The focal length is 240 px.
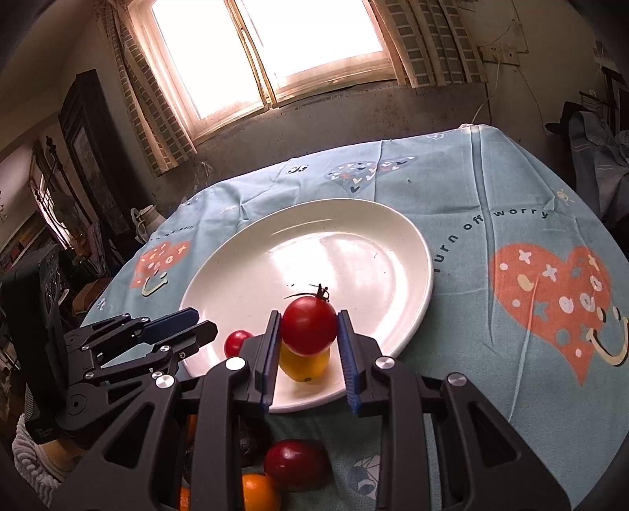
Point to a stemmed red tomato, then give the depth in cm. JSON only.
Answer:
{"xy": [309, 329], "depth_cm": 11.2}

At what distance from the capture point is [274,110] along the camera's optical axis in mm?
912

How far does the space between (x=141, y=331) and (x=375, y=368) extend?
17.8 cm

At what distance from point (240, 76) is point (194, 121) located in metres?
0.408

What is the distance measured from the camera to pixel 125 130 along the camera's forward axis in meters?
1.057

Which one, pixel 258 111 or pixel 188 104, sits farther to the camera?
pixel 188 104

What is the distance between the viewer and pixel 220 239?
0.383m

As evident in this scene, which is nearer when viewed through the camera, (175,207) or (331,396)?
(331,396)

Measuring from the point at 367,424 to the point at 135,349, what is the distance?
1.005 feet

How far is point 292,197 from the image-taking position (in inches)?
15.50

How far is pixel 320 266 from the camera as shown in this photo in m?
0.255

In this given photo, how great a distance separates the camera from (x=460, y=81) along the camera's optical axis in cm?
53.2

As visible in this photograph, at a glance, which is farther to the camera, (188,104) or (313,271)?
(188,104)

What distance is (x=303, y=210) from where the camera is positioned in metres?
0.314

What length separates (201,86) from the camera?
0.933 metres

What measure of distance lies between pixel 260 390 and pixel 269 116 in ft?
3.633

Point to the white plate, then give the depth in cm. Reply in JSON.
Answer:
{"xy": [252, 271], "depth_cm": 28.9}

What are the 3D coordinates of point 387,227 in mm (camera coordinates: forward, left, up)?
(242, -80, 31)

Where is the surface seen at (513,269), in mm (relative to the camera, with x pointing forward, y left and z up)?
(154, -174, -11)
